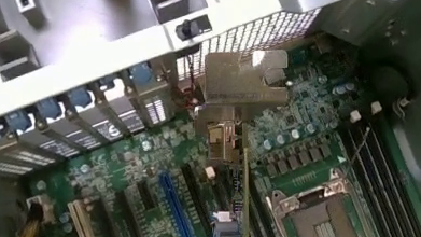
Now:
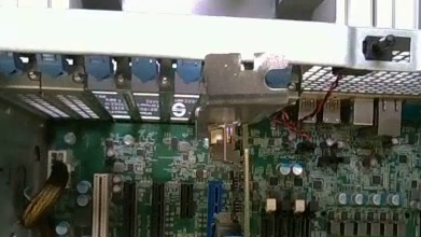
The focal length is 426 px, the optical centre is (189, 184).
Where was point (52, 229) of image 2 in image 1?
out of view
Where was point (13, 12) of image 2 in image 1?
out of view
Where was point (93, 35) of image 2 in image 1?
out of view
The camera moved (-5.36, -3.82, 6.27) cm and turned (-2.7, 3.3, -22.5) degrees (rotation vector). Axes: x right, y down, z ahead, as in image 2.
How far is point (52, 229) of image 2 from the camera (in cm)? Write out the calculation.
Same point in image 1: out of view, so can't triangulate
Depth by eye: about 30.3 cm
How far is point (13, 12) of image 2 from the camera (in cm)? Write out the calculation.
Same point in image 1: out of view, so can't triangulate
Depth by eye: about 15.3 cm
